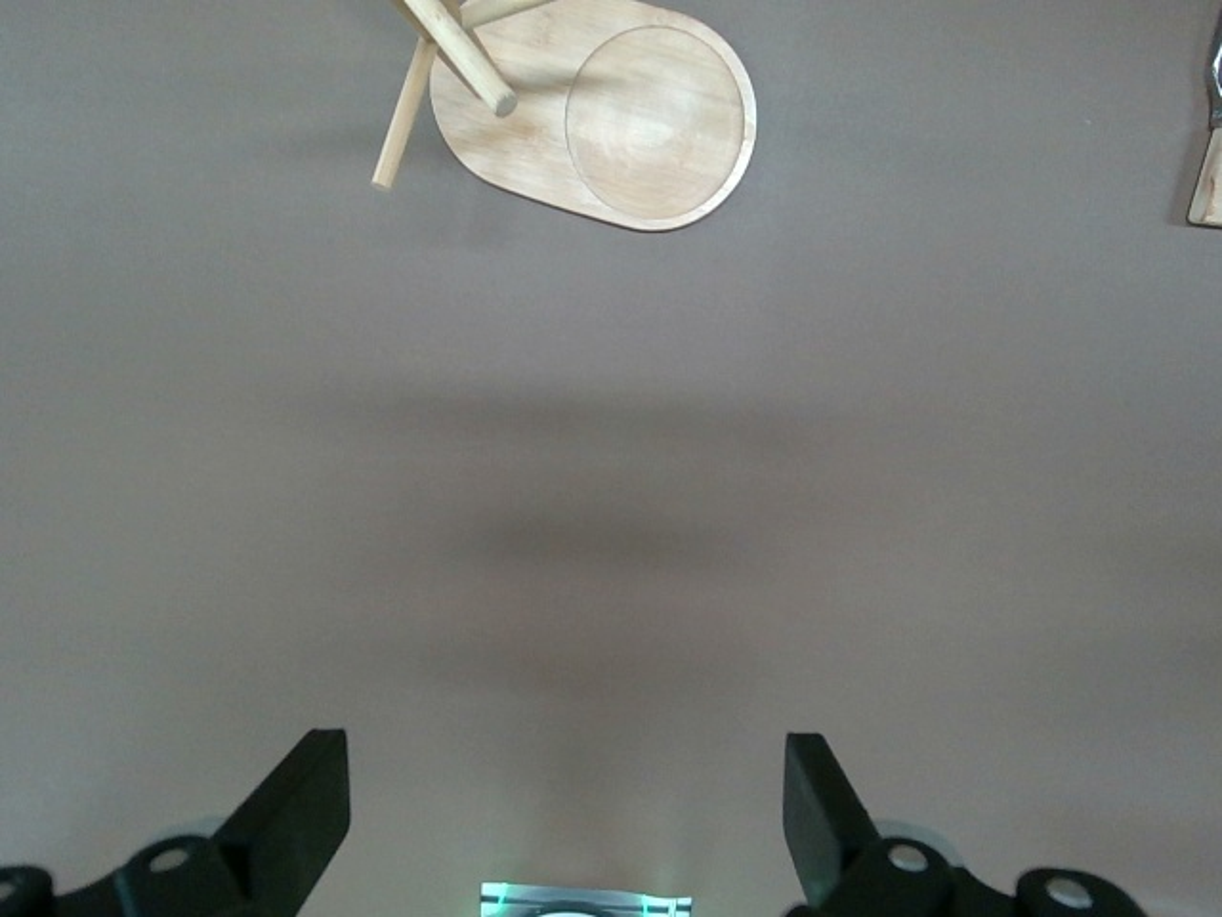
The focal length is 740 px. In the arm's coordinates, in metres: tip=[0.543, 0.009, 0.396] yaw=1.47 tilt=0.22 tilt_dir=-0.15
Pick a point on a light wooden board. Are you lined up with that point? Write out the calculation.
Light wooden board: pixel (631, 132)
Where the gripper would land: (606, 385)
Gap right in the picture ~ 0.021 m
Gap up in the picture ~ 0.171 m
Picture right, in the arm's axes = (cos(yaw), sin(yaw)) = (cos(1.47), sin(1.47)) = (0.101, 0.995)
Picture up, in the arm's axes = (-sin(yaw), cos(yaw)) = (-0.995, 0.101)
Move = gap right * picture right + gap up * picture up = 0.021 * (0.101, 0.995) + 0.171 * (-0.995, 0.101) = (-0.168, 0.038) m
Target = tip + move = (0.543, 0.009) + (-0.168, 0.038) = (0.375, 0.047) m
Distance to move = sqrt((-0.168)**2 + 0.038**2) = 0.172 m
Lined up (within 0.02 m)? 0.172 >= 0.02, so no
